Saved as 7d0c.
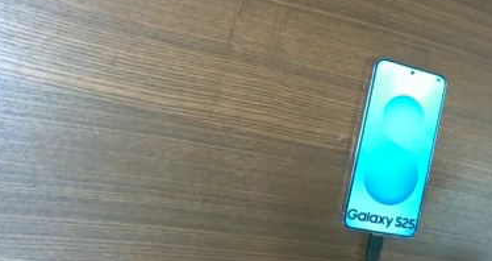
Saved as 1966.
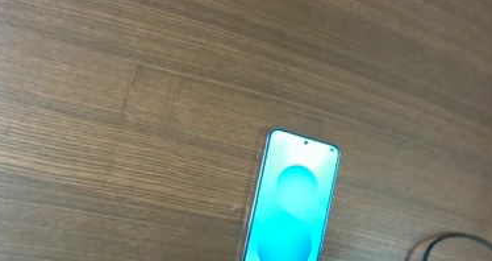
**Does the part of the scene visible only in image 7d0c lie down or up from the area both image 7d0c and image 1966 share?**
down

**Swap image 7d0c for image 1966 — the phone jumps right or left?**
left

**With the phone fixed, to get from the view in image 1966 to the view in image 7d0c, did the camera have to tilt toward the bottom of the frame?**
yes

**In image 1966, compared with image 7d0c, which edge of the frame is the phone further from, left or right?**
right

